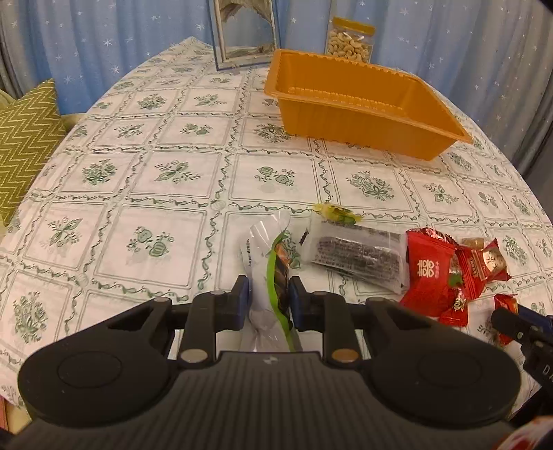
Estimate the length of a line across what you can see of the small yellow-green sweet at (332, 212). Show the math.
Real size ≈ 4.0 cm
Edges: (313, 206), (358, 222)
Apparent size = √((358 - 313)² + (222 - 206)²) = 48 px
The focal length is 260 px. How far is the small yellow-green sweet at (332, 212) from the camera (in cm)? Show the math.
Distance = focal length · real size / apparent size = 260 · 4.0 / 48 = 21.7 cm
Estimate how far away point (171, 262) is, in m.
0.18
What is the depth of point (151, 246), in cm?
18.8
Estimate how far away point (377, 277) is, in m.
0.17
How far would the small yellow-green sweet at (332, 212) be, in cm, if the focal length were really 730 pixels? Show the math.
Distance = focal length · real size / apparent size = 730 · 4.0 / 48 = 60.8 cm
